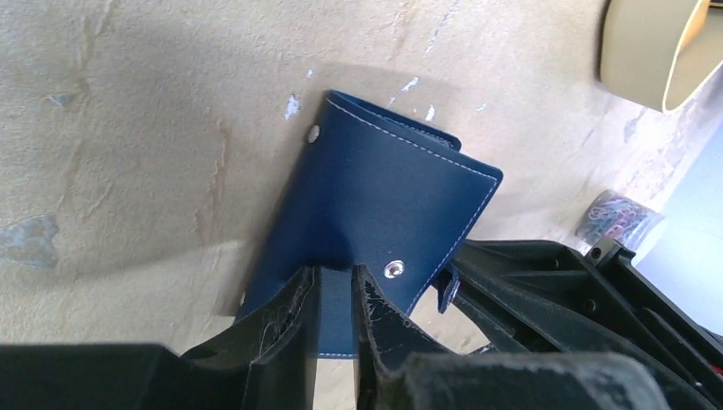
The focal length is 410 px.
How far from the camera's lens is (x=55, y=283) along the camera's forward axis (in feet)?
0.387

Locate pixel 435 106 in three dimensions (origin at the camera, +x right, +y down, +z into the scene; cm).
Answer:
(3.3, -4.4, 18.2)

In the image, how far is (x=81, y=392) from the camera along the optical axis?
3.0 centimetres

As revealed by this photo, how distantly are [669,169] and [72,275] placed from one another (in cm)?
64.3

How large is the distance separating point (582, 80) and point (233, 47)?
22.5cm

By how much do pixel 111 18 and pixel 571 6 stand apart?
20.7 centimetres

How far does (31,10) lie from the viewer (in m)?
0.085

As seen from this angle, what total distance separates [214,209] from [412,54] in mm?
94

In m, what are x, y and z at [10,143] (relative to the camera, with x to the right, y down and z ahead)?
(-0.083, -0.015, 0.095)

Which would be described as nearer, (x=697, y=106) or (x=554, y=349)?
(x=554, y=349)

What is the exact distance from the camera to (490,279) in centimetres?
18.4

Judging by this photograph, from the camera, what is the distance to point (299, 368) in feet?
0.282

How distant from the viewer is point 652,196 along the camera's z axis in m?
0.554

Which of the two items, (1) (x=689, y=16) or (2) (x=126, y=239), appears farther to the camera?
(1) (x=689, y=16)

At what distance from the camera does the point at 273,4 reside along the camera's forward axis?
11.6 cm

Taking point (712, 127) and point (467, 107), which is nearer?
point (467, 107)

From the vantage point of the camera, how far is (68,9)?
89 millimetres

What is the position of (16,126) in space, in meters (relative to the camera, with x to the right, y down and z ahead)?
(-0.081, -0.018, 0.094)

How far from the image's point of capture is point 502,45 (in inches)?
7.42

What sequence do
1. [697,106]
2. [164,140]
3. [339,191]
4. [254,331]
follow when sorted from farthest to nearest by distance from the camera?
[697,106]
[339,191]
[164,140]
[254,331]

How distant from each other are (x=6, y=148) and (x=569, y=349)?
0.655 ft

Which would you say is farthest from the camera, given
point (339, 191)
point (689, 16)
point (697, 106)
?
point (697, 106)

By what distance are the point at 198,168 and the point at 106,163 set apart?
2.5 centimetres
